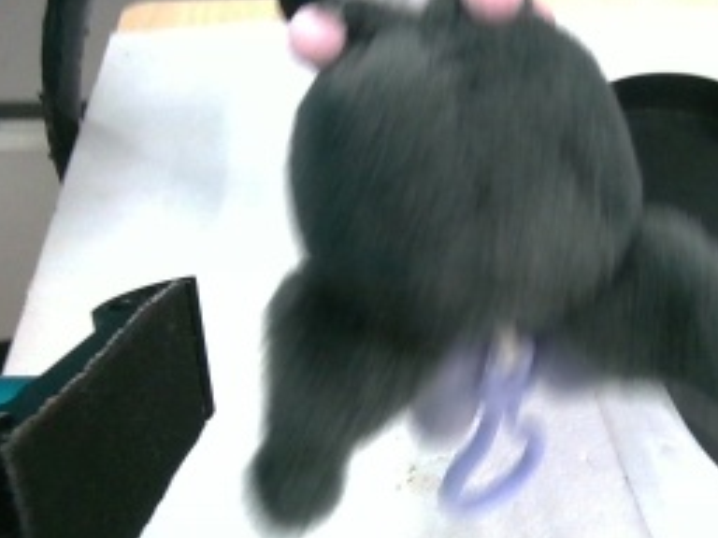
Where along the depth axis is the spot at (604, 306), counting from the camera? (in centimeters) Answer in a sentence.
The spot at (604, 306) lies at roughly 9.6 centimeters from the camera.
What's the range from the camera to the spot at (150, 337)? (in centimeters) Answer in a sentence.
From the lens, the spot at (150, 337) is about 7.3 centimeters away.
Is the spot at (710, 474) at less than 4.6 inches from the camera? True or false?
false
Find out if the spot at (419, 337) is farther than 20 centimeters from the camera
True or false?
false
